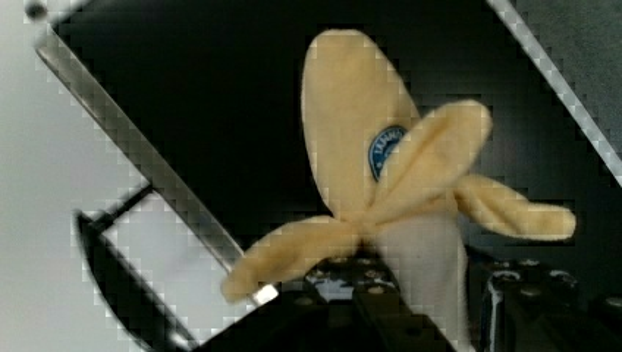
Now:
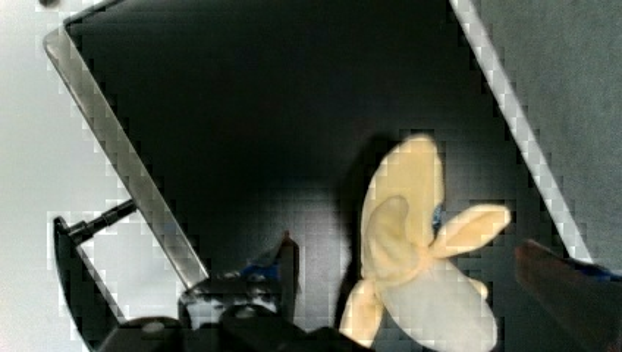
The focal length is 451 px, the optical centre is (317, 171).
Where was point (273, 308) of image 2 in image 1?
on the gripper
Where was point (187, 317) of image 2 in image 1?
on the gripper
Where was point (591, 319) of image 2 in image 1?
on the gripper
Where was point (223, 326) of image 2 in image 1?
on the gripper
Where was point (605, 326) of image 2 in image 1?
on the gripper
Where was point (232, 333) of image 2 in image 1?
on the gripper
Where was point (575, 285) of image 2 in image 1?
on the gripper
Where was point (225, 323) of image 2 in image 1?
on the gripper
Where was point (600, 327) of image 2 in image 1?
on the gripper
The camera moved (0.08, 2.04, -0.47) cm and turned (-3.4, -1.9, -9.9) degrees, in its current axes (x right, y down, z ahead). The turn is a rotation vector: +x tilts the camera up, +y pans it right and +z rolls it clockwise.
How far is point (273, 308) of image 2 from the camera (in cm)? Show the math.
In image 1: it moves with the camera, so can't triangulate
Depth ≈ 10.6 cm
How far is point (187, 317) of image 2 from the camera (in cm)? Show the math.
In image 1: it moves with the camera, so can't triangulate
Depth ≈ 10.1 cm
